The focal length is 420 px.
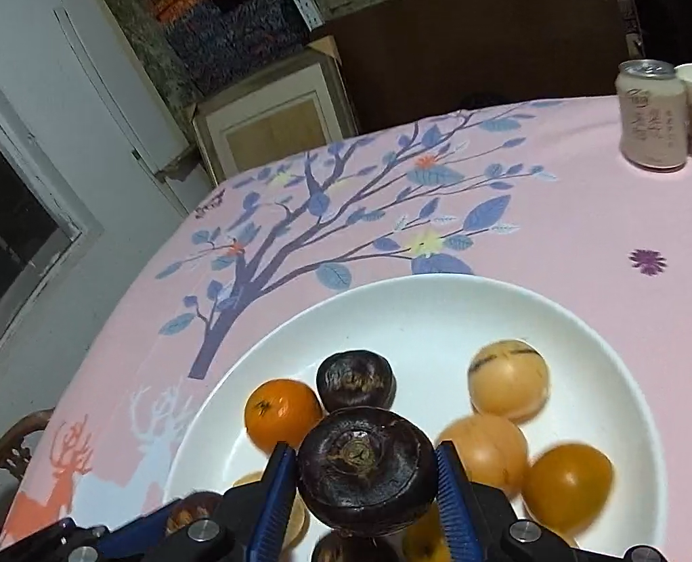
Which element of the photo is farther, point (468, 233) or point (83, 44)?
point (83, 44)

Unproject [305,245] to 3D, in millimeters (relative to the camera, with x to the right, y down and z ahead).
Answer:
(-40, -35, 408)

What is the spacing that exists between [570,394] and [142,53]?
5.721ft

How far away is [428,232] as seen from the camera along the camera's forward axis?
1.135 ft

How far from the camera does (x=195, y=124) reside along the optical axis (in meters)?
1.473

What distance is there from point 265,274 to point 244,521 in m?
0.330

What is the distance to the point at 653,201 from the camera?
0.264 m

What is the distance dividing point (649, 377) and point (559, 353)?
0.188 feet

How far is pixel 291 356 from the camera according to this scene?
0.873 feet

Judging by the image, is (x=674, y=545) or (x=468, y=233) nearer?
(x=674, y=545)

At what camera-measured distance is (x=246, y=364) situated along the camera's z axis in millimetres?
261

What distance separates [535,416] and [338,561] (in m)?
0.117

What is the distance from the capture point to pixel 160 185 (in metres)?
1.455

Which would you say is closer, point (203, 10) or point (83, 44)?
point (83, 44)

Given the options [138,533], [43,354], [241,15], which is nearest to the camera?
[138,533]

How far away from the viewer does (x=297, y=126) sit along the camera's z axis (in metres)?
1.311

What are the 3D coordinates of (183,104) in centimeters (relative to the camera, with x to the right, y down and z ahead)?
(-65.6, -73.7, 150.1)

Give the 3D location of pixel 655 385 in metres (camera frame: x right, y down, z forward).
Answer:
(0.163, 0.048, 0.170)

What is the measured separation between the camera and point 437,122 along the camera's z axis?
1.632 ft

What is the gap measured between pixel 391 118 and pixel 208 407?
1.156 metres

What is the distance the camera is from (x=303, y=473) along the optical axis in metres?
0.112

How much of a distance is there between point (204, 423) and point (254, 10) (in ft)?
4.790

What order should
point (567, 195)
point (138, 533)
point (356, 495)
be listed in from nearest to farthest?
point (356, 495)
point (138, 533)
point (567, 195)
